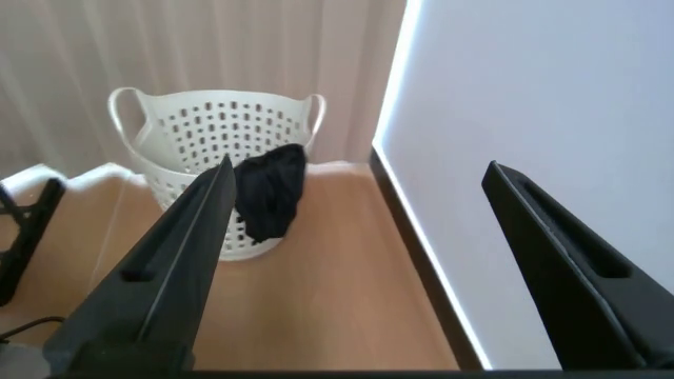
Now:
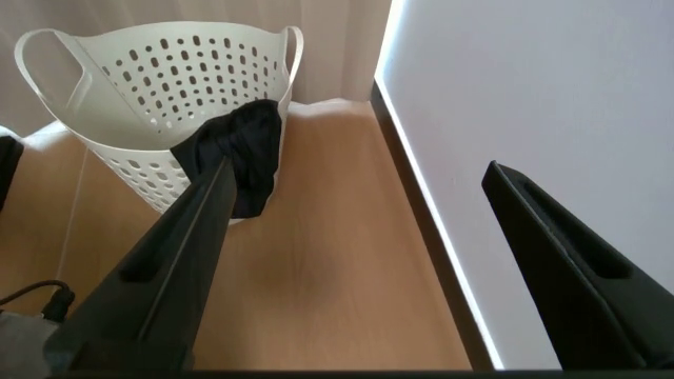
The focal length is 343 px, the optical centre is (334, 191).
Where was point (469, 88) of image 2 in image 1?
[451, 143]
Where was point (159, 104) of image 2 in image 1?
[194, 154]
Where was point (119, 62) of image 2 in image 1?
[172, 117]
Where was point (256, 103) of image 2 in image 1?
[285, 147]
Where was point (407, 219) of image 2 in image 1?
[403, 261]
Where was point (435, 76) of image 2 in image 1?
[425, 137]
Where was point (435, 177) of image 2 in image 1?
[427, 220]
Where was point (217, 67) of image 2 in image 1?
[246, 127]
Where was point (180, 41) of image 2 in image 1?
[221, 105]
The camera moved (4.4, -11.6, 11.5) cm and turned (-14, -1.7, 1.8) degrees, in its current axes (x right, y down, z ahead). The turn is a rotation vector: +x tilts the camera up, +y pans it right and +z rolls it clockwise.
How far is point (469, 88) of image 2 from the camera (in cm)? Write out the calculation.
Same point in image 1: (451, 143)
Lens distortion: small
Without the rotation = (451, 143) rotated by (14, 1.7, -1.8) degrees = (468, 47)
Disparity in y = 47 - 88 = -41 px
Pixels from centre = 47 - 191 = -144 px
Depth = (focal length × move down - pixels from centre × move ahead) / disparity = (343 × (-11.6) - (-144) × 11.5) / (-41) = (-3978.8 - (-1656)) / (-41) = -2322.8 / (-41) = 56.7 cm
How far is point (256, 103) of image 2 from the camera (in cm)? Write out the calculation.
Same point in image 1: (285, 147)
Lens distortion: small
Without the rotation = (285, 147) rotated by (14, 1.7, -1.8) degrees = (290, 59)
Disparity in y = 59 - 103 = -44 px
Pixels from centre = 59 - 191 = -132 px
Depth = (focal length × move down - pixels from centre × move ahead) / disparity = (343 × (-11.6) - (-132) × 11.5) / (-44) = (-3978.8 - (-1518)) / (-44) = -2460.8 / (-44) = 55.9 cm
